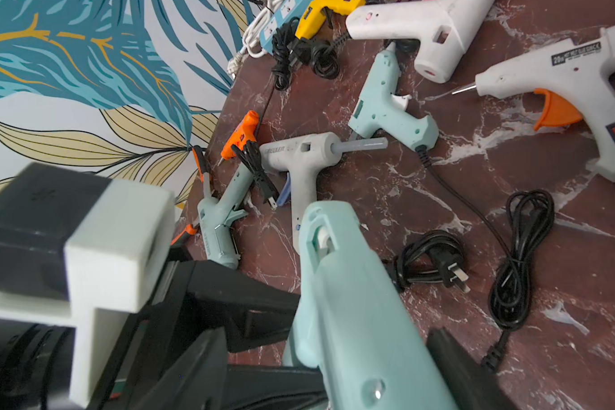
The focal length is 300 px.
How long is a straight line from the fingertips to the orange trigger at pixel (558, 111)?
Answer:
25.0 centimeters
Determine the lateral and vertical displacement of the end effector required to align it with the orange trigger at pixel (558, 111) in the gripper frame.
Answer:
18.2 centimeters right / 2.3 centimeters up
